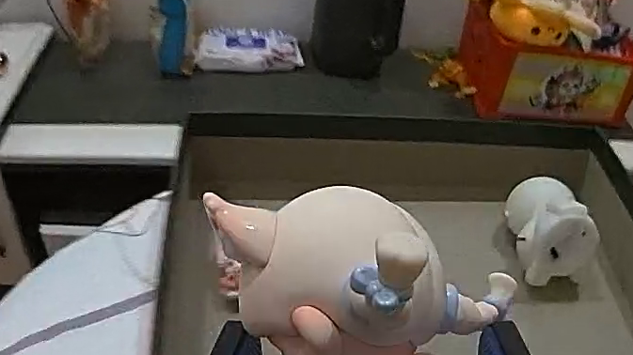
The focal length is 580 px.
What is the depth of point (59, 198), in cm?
87.2
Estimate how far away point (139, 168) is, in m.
0.848
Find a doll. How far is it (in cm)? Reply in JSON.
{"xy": [369, 320], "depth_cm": 9.2}
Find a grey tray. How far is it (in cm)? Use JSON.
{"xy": [623, 320], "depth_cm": 32.8}
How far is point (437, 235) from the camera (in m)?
0.362
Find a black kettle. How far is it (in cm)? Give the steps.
Pixel: (355, 10)
Edges: (314, 4), (404, 18)
Apparent span = sqrt((404 - 314)^2 + (18 - 4)^2) = 91 px
Physical span: about 16.0 cm
Distance from the camera = focal length * physical span / apparent span = 580 * 16.0 / 91 = 102.0 cm
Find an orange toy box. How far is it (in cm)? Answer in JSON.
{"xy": [552, 67], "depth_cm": 97.6}
